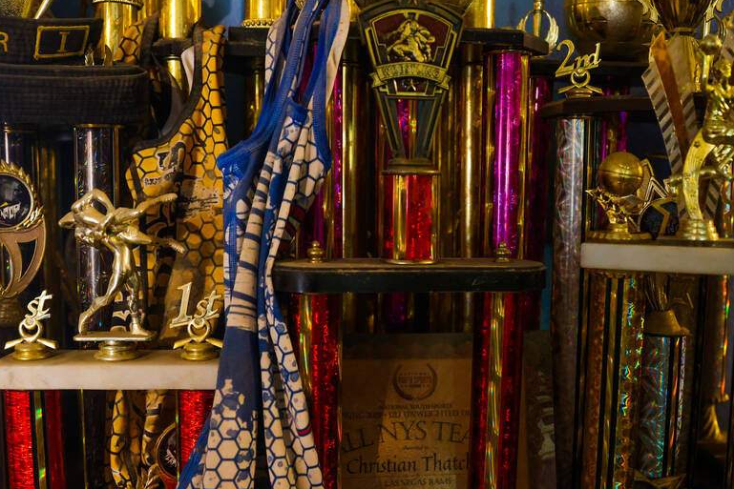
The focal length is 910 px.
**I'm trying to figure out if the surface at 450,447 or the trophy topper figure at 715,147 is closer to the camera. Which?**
trophy topper figure at 715,147

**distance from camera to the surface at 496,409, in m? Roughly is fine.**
0.65

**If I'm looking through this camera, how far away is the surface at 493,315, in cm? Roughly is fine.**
65

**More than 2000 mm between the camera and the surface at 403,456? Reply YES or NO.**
NO

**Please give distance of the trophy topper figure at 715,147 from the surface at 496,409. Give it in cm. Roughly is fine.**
24

